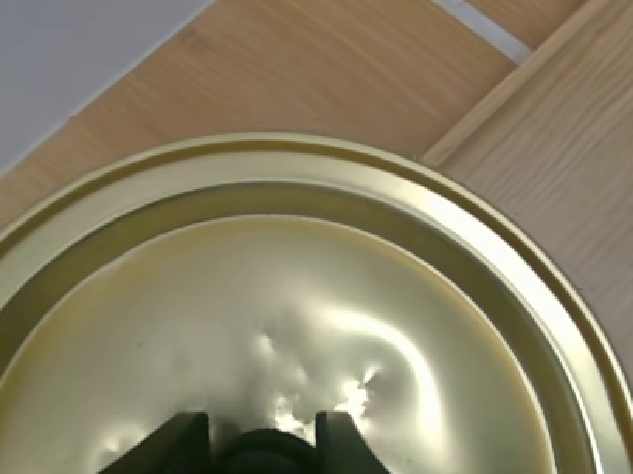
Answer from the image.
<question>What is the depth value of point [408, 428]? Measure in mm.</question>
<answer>Around 141 mm</answer>
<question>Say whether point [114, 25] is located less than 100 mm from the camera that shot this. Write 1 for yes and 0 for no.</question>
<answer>0</answer>
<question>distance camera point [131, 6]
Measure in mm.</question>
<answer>Around 335 mm</answer>
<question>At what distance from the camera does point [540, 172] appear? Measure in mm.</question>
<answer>Around 284 mm</answer>
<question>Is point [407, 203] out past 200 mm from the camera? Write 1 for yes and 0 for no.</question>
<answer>0</answer>
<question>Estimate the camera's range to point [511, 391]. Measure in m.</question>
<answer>Around 0.140 m</answer>
